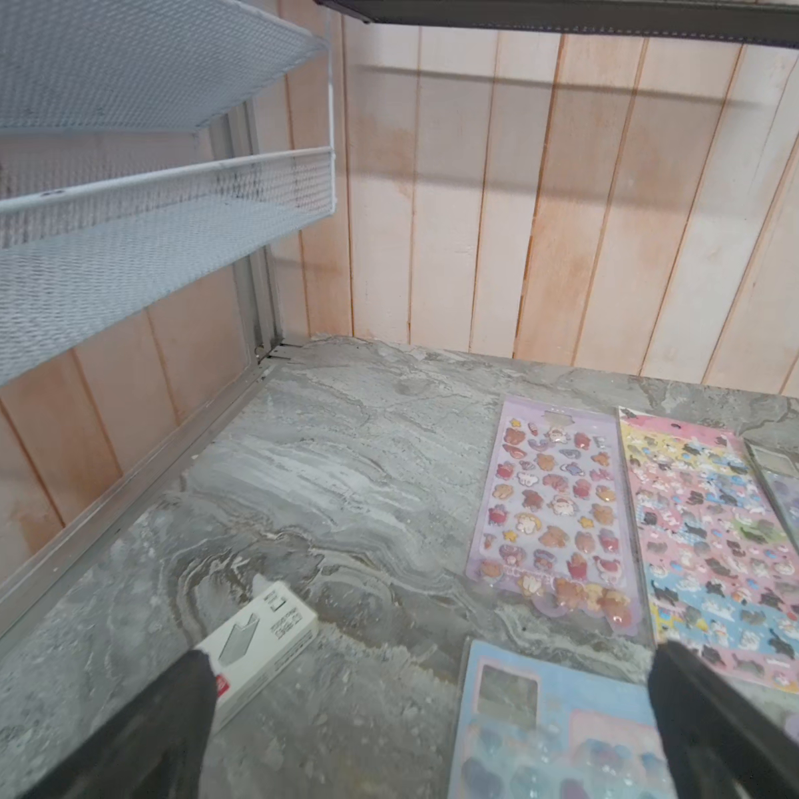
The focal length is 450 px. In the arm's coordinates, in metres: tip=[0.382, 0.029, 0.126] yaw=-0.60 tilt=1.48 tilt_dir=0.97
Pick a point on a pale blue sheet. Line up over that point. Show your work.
Pale blue sheet: pixel (538, 720)
Where the gripper would land: below the picture
Error right in the picture ≈ 0.049 m
Error up in the picture ≈ 0.042 m
Picture right, in the arm's axes = (cos(yaw), sin(yaw)) = (cos(-0.60), sin(-0.60)) = (0.825, -0.565)
Picture up, in the arm's axes = (-sin(yaw), cos(yaw)) = (0.565, 0.825)
Move = error right * picture right + error up * picture up = 0.049 * (0.825, -0.565) + 0.042 * (0.565, 0.825) = (0.064, 0.007) m
Goal = tip + move = (0.382, 0.029) + (0.064, 0.007) = (0.446, 0.036) m
Length of the move = sqrt(0.064^2 + 0.007^2) = 0.064 m
Lined up to begin with (within 0.02 m)? 0.064 >= 0.02, so no
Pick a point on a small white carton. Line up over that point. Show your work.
Small white carton: pixel (262, 640)
Where the gripper would land: below the picture
Error right in the picture ≈ -0.074 m
Error up in the picture ≈ 0.066 m
Picture right, in the arm's axes = (cos(yaw), sin(yaw)) = (cos(-0.60), sin(-0.60)) = (0.825, -0.565)
Picture up, in the arm's axes = (-sin(yaw), cos(yaw)) = (0.565, 0.825)
Move = error right * picture right + error up * picture up = -0.074 * (0.825, -0.565) + 0.066 * (0.565, 0.825) = (-0.024, 0.096) m
Goal = tip + move = (0.382, 0.029) + (-0.024, 0.096) = (0.358, 0.125) m
Length of the move = sqrt((-0.024)^2 + 0.096^2) = 0.099 m
Lined up to begin with (within 0.02 m)? 0.099 >= 0.02, so no
